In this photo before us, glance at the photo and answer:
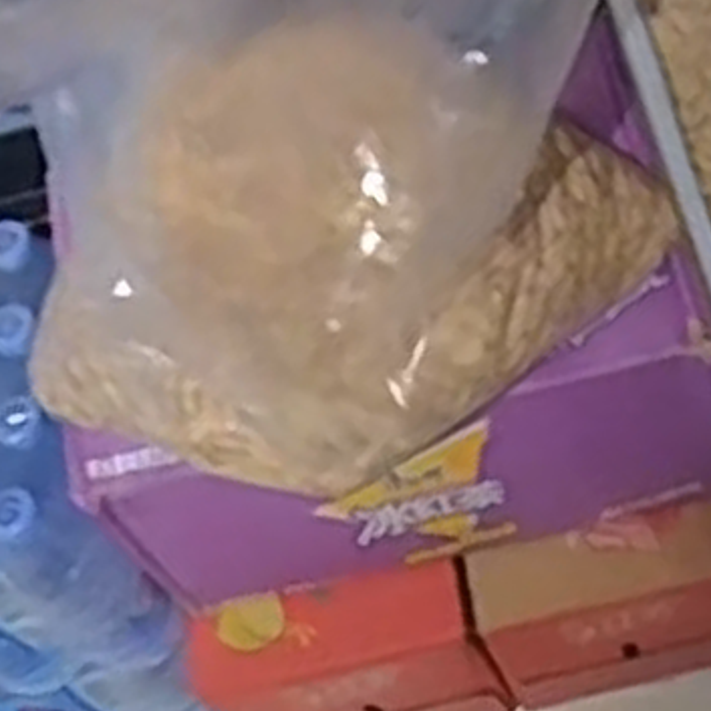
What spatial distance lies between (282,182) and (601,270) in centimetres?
17.8

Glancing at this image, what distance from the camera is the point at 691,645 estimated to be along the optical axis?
108.4 cm

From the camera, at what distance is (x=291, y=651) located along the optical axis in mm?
1038

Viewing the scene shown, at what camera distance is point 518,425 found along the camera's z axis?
0.878 m

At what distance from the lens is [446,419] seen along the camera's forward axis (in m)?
0.771

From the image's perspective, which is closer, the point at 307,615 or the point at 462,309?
the point at 462,309

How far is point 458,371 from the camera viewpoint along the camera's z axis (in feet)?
2.500

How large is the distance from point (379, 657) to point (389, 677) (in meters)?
0.048

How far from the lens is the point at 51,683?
41.84 inches

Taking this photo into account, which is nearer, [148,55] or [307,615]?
[148,55]

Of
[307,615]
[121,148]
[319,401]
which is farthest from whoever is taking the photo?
[307,615]

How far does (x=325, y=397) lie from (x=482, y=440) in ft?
0.527

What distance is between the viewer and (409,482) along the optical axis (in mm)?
902

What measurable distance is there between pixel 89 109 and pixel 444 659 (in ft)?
1.471

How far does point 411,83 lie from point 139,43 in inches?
6.29

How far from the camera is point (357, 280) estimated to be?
29.87 inches

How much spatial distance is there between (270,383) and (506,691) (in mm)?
473

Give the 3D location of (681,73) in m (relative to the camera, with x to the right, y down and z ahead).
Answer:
(0.173, -0.150, 0.786)

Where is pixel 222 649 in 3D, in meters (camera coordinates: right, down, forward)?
(-0.088, 0.198, 1.031)

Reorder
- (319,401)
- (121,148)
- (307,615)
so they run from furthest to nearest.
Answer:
(307,615) → (121,148) → (319,401)

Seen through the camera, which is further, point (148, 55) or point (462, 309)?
point (148, 55)

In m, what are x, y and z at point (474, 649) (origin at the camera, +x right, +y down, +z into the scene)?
(0.081, 0.201, 1.028)

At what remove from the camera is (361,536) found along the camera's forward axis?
94.4 centimetres
